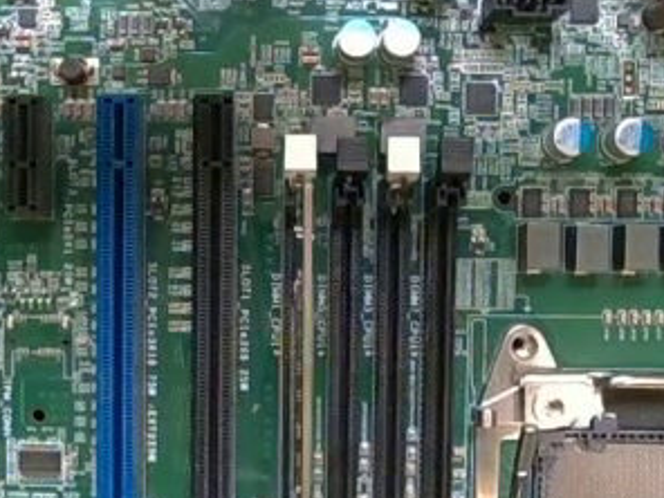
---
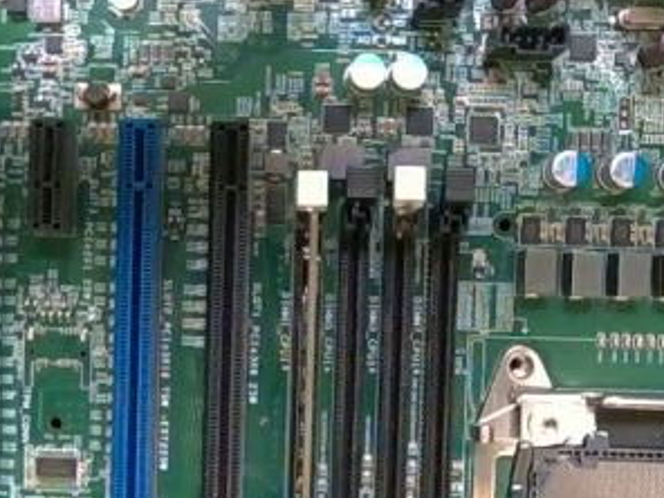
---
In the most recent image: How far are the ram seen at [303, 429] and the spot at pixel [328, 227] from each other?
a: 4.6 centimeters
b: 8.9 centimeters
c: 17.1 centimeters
a
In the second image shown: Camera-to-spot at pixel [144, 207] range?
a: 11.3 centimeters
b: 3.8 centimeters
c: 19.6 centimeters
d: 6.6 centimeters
c
